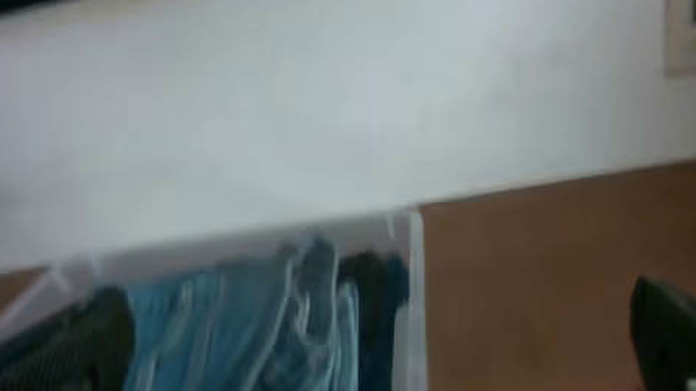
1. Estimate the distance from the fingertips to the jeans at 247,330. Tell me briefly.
297 millimeters in a straight line.
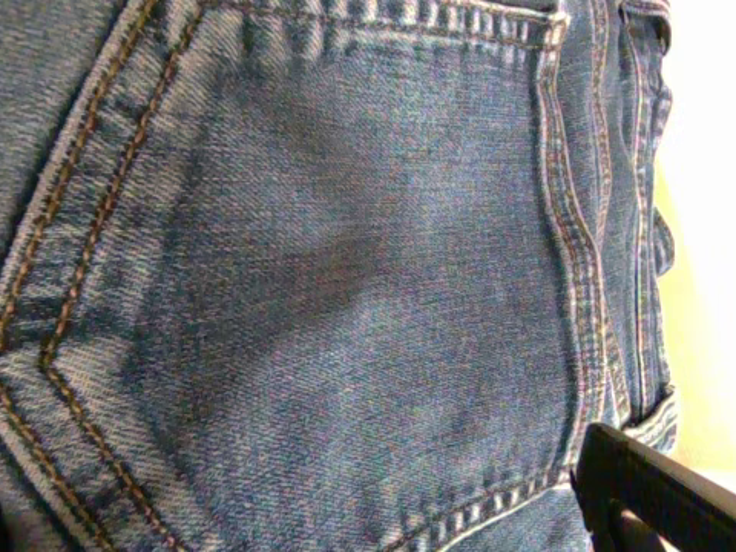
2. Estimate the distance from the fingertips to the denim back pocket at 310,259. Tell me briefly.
38 millimeters in a straight line.
